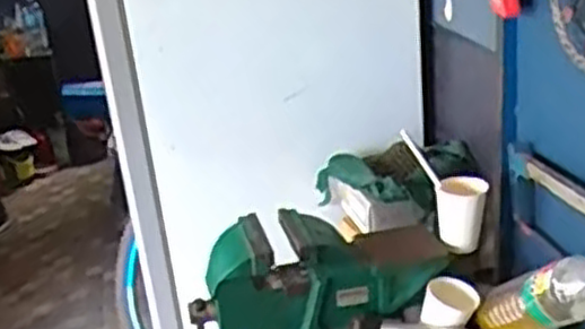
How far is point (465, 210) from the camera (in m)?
1.179
